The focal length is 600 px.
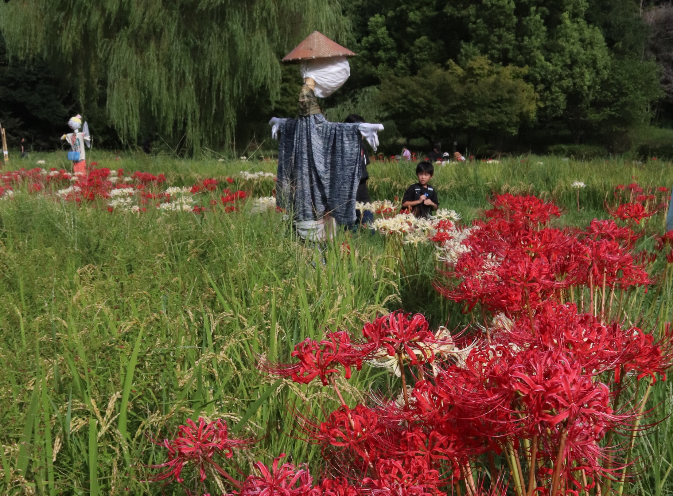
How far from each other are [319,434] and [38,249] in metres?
2.38

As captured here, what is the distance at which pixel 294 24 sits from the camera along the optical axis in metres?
13.8

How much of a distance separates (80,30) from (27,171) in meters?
5.84

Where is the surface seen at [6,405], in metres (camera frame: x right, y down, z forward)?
(-0.86, 0.41, 1.56)

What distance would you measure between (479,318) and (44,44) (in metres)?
15.8

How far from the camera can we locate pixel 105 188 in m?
5.73

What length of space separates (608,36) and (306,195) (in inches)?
1392

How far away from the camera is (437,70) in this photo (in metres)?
23.5

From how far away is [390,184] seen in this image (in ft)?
25.4

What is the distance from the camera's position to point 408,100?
23484 mm

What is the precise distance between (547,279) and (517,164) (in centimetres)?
781

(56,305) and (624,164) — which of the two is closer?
(56,305)

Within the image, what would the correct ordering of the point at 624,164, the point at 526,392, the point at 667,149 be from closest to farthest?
1. the point at 526,392
2. the point at 624,164
3. the point at 667,149

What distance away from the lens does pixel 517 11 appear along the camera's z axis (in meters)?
27.8

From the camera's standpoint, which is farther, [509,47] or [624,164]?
[509,47]

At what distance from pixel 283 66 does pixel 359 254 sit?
19620mm

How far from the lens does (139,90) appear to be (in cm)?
1289

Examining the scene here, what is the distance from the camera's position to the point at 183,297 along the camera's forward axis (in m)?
2.54

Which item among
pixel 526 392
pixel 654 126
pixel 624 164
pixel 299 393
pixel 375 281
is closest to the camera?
pixel 526 392

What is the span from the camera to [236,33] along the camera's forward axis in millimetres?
12609

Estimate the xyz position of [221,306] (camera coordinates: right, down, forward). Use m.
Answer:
(-0.46, 0.23, 2.38)

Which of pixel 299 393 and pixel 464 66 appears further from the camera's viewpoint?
pixel 464 66

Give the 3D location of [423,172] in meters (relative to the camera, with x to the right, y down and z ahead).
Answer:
(0.77, -0.66, 5.29)
